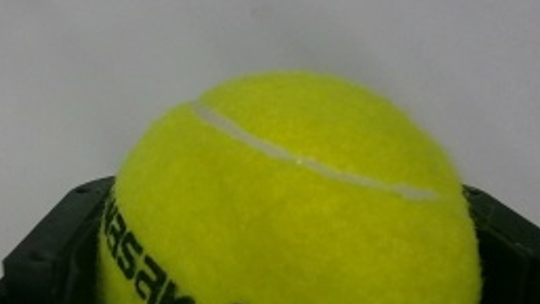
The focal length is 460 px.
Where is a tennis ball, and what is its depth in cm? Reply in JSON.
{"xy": [288, 265], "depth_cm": 5.8}
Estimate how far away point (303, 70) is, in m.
0.182
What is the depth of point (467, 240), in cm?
6.9
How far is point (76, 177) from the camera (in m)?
0.169
